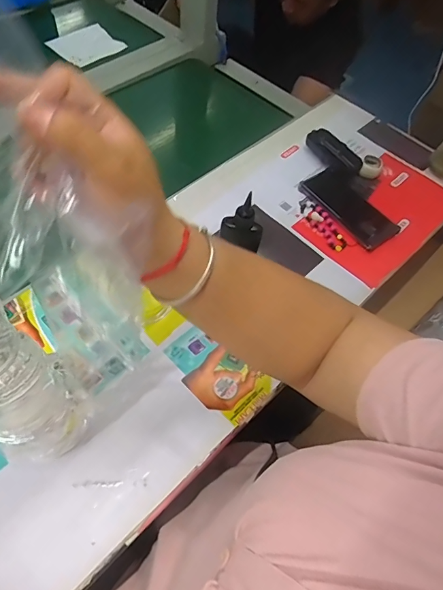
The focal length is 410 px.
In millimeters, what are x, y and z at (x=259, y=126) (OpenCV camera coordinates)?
(91, -411, 1000)

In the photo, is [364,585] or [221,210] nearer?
[364,585]

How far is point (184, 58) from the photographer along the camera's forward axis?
3.258 feet

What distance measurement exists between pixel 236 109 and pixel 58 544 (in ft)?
3.088

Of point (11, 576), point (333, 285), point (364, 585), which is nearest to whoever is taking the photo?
point (364, 585)

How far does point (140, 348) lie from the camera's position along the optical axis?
529 millimetres

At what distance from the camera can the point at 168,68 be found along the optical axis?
1.021m

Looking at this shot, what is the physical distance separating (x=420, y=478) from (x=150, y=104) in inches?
44.65

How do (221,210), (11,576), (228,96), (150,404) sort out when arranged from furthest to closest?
(228,96), (221,210), (150,404), (11,576)

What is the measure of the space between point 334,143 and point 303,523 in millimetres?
659

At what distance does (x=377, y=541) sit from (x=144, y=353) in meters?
0.346

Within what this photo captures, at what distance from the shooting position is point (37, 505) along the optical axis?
1.403 ft

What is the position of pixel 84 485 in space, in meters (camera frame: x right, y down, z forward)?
(-0.151, 0.209, 0.446)

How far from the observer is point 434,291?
0.795 meters

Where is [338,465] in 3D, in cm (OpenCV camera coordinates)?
(8.4, 12.3, 30.4)

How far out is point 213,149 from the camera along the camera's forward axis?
1174 millimetres

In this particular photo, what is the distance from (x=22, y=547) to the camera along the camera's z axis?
0.409 meters

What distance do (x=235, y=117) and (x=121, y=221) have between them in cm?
88.6

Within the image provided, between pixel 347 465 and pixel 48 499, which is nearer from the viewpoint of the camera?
pixel 347 465

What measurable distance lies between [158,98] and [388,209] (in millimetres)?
722

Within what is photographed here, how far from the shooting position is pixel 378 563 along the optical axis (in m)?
0.239

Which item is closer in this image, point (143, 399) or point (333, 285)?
point (143, 399)

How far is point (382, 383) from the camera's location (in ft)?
1.058
